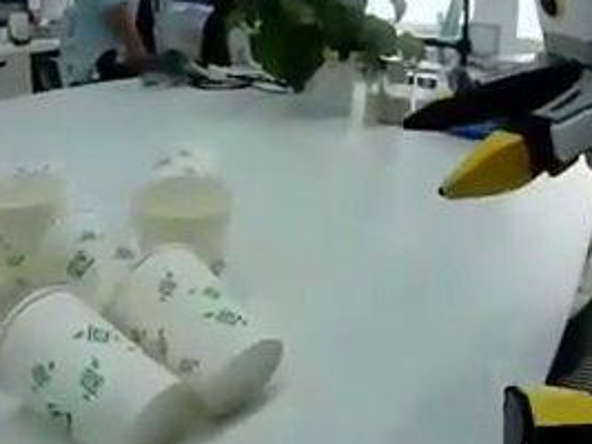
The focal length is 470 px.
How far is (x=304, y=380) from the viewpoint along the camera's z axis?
275 millimetres

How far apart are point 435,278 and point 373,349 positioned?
0.114 metres

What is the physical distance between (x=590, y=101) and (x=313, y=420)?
0.739ft

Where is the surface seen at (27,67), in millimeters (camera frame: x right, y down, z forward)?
(-1641, -935, 2434)

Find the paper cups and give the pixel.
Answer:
(83, 291)

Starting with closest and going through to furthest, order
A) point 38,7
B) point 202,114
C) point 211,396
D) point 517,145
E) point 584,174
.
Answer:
1. point 517,145
2. point 211,396
3. point 584,174
4. point 202,114
5. point 38,7

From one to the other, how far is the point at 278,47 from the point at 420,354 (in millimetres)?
706

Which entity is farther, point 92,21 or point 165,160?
point 92,21

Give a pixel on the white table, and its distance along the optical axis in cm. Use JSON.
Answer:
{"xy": [360, 314], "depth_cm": 34.1}

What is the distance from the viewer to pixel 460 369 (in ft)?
0.942

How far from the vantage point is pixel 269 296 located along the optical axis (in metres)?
0.353

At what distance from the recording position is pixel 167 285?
244 mm

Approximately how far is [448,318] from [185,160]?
0.282 meters

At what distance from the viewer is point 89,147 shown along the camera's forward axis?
0.653m

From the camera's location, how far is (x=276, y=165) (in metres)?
0.628

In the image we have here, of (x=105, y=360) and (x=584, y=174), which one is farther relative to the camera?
(x=584, y=174)

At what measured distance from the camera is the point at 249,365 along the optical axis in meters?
0.231

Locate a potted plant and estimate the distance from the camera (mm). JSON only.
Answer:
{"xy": [311, 21], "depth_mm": 783}

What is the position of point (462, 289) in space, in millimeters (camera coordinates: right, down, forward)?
(140, 58, 374)

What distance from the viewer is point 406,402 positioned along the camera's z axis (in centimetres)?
26.1
